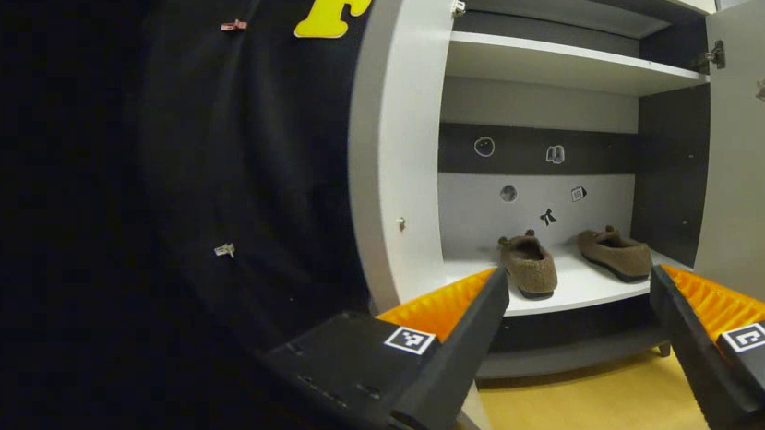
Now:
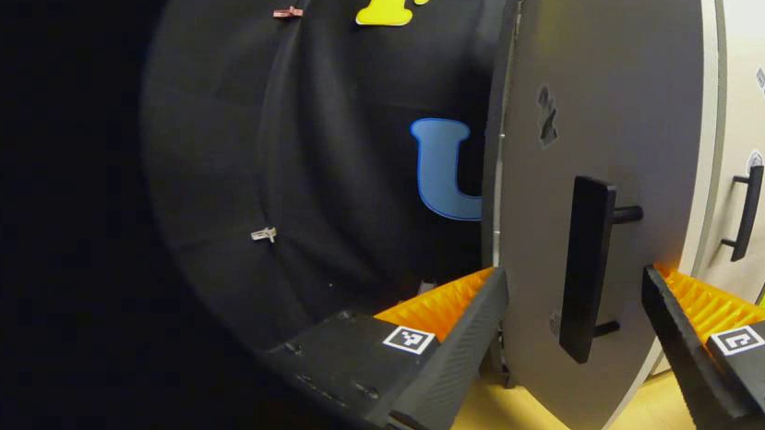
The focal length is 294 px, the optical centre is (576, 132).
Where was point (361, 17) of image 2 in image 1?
[299, 30]
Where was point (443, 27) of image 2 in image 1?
hidden
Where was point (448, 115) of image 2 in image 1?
hidden
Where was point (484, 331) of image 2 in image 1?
on the gripper
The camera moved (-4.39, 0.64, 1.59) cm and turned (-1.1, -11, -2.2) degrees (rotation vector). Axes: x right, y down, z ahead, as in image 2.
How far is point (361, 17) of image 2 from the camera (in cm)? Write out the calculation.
In image 1: (299, 30)
Lens distortion: too large to triangulate
Depth by eye ≈ 63.6 cm
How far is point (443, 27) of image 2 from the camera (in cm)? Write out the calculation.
In image 1: hidden, so can't triangulate
Depth by eye ≈ 75.8 cm
